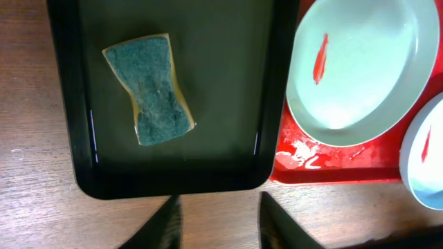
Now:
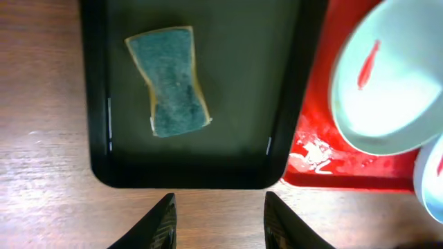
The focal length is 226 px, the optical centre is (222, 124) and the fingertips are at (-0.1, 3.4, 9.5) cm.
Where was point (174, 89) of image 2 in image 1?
[155, 97]
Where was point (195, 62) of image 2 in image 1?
[174, 69]
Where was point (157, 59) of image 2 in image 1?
[135, 69]
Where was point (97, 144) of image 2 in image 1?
[80, 157]
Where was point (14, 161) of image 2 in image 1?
out of view
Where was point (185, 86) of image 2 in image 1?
[166, 93]
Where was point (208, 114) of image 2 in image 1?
[191, 119]
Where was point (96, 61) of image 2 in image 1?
[73, 75]
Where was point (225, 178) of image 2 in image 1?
[215, 180]
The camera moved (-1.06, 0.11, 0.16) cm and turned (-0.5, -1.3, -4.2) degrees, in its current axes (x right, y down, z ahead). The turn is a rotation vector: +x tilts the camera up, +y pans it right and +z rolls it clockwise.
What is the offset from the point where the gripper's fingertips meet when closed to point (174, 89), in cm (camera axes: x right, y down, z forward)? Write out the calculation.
Same point in image 1: (155, 97)
Lens distortion: small
Corrected for the turn = (155, 97) rotated by (0.5, 1.3, 4.2) degrees = (163, 91)
Parallax in x = 163 − 174 = -11 px
Pixels from centre = 163 − 222 = -59 px
Depth = (focal length × move right − pixels from centre × move ahead) / parallax = (226 × (-1.06) − (-59) × 0.16) / (-11) = (-239.56 − (-9.44)) / (-11) = -230.12 / (-11) = 20.9 cm
Right of the camera = (x − centre x) × depth / focal length = (174 − 222) × 20.9 / 226 = -4.4 cm
Down from the camera = (y − centre y) × depth / focal length = (89 − 124) × 20.9 / 226 = -3.2 cm
Offset = (right, down, depth) − fingertips = (-4.4, -3.2, 20.9) − (-0.1, 3.4, 9.5) = (-4.3, -6.6, 11.4) cm
Between the fingers? no
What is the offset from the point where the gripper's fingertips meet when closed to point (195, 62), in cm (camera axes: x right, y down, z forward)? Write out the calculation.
Same point in image 1: (174, 69)
Lens distortion: small, but there's too little parallax to triangulate reliably
Depth ≈ 21.6 cm
Right of the camera = (x − centre x) × depth / focal length = (195 − 222) × 21.6 / 226 = -2.6 cm
Down from the camera = (y − centre y) × depth / focal length = (62 − 124) × 21.6 / 226 = -5.9 cm
Offset = (right, down, depth) − fingertips = (-2.6, -5.9, 21.6) − (-0.1, 3.4, 9.5) = (-2.5, -9.3, 12.1) cm
Between the fingers? no
